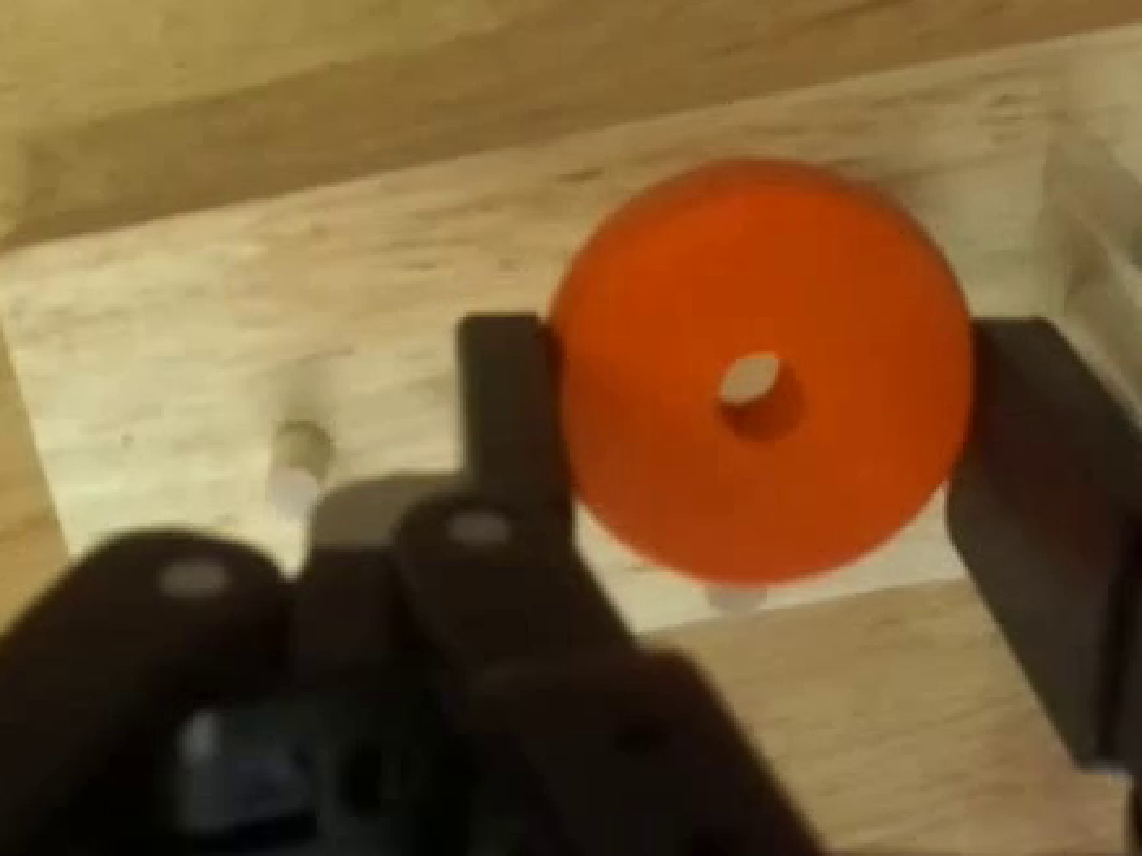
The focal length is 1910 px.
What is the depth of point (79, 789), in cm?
9.9
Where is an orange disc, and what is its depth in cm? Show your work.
Position in the image: (753, 464)
Edges: (762, 162), (762, 584)
Size in pixels = 584 - 162 = 422 px
Real size ≈ 3.7 cm
Distance = focal length × real size / size in pixels = 1910 × 3.7 / 422 = 16.7 cm
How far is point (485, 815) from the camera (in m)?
0.10
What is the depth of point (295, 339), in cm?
19.5
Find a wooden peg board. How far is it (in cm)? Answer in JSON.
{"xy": [256, 313], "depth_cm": 19.5}
